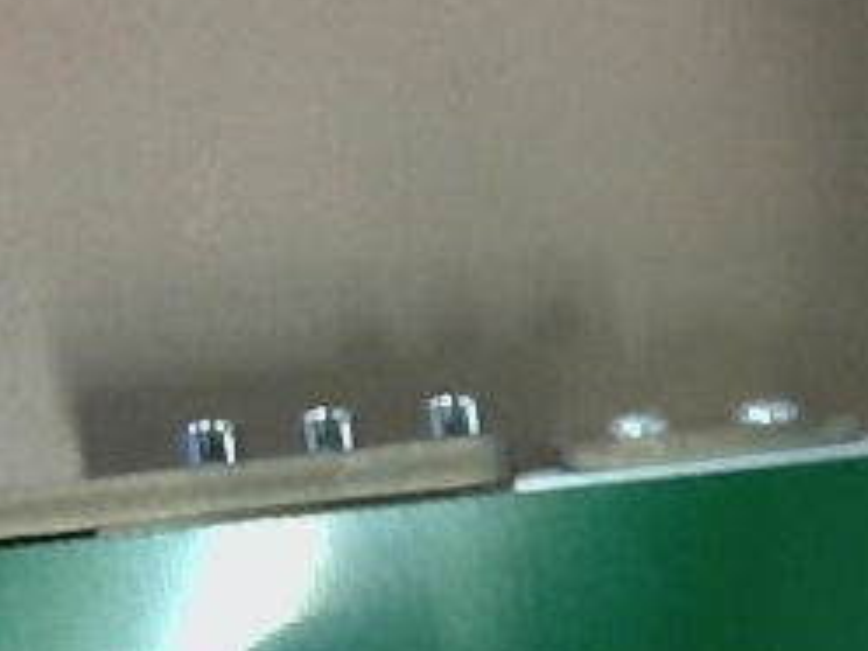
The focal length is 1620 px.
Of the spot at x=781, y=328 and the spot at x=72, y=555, the spot at x=781, y=328 is lower.
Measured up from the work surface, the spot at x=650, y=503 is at 0.070 m.
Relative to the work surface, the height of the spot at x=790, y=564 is 0.070 m.
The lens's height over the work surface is 0.252 m.
